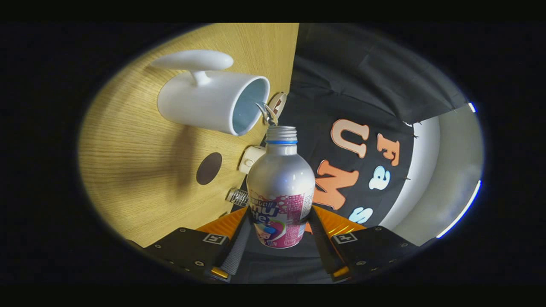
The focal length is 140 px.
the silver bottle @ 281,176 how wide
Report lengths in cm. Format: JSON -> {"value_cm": 6.0}
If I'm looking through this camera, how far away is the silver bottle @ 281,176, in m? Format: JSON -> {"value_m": 0.107}
